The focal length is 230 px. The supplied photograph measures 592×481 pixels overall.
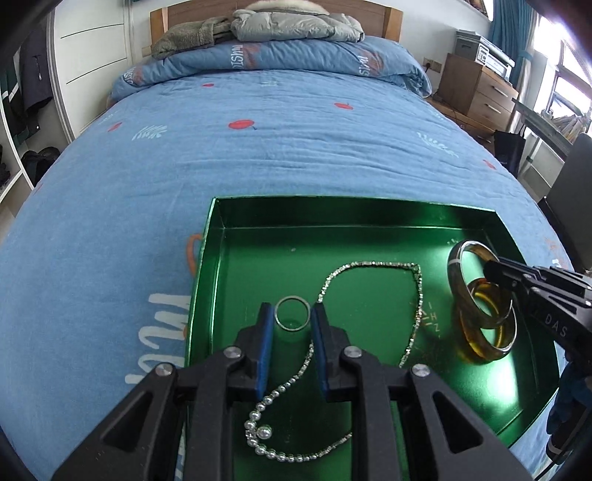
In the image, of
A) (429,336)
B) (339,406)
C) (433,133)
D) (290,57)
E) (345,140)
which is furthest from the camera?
(290,57)

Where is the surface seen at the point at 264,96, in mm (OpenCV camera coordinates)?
(-66, -357, 440)

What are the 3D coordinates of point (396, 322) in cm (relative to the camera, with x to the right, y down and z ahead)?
(7.3, 5.2, 14.2)

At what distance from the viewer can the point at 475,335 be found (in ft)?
0.396

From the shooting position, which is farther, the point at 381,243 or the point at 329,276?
the point at 381,243

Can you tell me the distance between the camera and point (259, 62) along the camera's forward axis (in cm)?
68.8

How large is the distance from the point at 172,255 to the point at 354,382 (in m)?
0.160

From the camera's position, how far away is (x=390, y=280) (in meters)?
0.163

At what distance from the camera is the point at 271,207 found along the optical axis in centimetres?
17.0

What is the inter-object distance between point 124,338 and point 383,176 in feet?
1.026

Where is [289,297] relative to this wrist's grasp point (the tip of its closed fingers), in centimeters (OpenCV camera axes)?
(-0.2, -0.3, 1.8)

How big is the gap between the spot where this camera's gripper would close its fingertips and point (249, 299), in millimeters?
34

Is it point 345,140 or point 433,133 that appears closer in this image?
point 345,140

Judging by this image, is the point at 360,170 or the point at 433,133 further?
the point at 433,133

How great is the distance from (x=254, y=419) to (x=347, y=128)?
1.308 feet

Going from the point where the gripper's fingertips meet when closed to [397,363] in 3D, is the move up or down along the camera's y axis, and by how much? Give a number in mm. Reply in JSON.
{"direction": "down", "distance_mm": 40}

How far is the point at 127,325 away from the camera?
5.01 inches

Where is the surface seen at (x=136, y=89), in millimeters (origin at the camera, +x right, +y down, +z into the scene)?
(-704, -719, 644)

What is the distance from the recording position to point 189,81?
2.026 ft

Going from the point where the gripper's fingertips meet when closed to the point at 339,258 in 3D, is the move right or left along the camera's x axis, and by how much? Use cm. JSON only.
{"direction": "right", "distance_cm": 3.6}

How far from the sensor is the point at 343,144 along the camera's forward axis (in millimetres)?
297

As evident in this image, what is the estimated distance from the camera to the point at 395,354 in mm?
128

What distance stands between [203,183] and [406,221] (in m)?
0.207

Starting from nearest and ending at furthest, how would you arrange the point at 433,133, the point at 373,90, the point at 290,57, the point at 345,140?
1. the point at 345,140
2. the point at 433,133
3. the point at 373,90
4. the point at 290,57

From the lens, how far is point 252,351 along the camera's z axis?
7.8 cm

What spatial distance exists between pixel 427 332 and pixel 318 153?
9.38 inches

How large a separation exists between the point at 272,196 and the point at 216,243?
53mm
